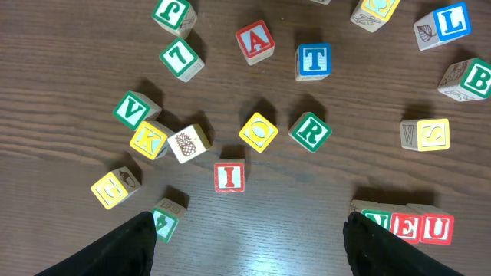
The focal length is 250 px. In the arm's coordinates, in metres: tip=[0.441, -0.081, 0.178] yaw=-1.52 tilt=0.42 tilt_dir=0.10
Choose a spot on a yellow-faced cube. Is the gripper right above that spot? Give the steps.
Yellow-faced cube: at (258, 133)
Where the gripper would land: (250, 162)
Offset right in the image ≈ 0.008 m
Offset up in the image ≈ 0.033 m
Image right, in the arm's axes = (cos(yaw), sin(yaw)) = (cos(-1.52), sin(-1.52)) = (0.051, -0.999)
Image up, in the arm's axes = (-sin(yaw), cos(yaw)) = (0.999, 0.051)
Move = offset right × image right + offset up × image up = 0.008 × (0.051, -0.999) + 0.033 × (0.999, 0.051) = (0.033, -0.006) m
New position = tip + move = (0.441, -0.081) + (0.033, -0.006) = (0.474, -0.087) m
Length of the move = √(0.033² + (-0.006)²) = 0.034 m
Lined up (within 0.02 m)? 0.034 ≥ 0.02, so no
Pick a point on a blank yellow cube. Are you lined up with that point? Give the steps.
Blank yellow cube: at (425, 133)
Where the gripper would land: (250, 162)
Offset right in the image ≈ 0.170 m
Offset up in the image ≈ 0.035 m
Image right, in the arm's axes = (cos(yaw), sin(yaw)) = (cos(-1.52), sin(-1.52)) = (0.051, -0.999)
Image up, in the arm's axes = (-sin(yaw), cos(yaw)) = (0.999, 0.051)
Move = offset right × image right + offset up × image up = 0.170 × (0.051, -0.999) + 0.035 × (0.999, 0.051) = (0.044, -0.168) m
New position = tip + move = (0.441, -0.081) + (0.044, -0.168) = (0.485, -0.249) m
Length of the move = √(0.044² + (-0.168)²) = 0.174 m
Lined up (within 0.02 m)? 0.174 ≥ 0.02, so no
